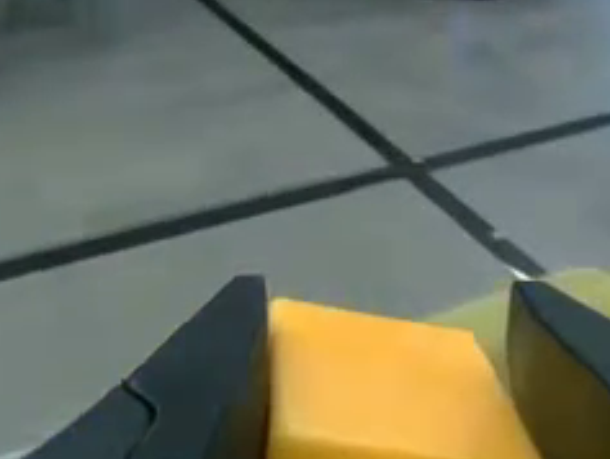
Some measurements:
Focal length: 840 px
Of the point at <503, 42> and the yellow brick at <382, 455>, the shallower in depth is the yellow brick at <382, 455>.
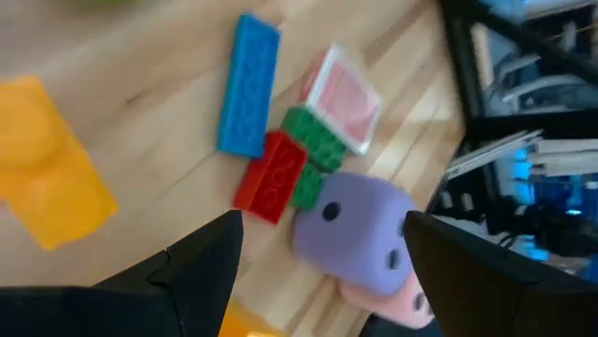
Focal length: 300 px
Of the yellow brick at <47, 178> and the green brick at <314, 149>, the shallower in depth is the yellow brick.
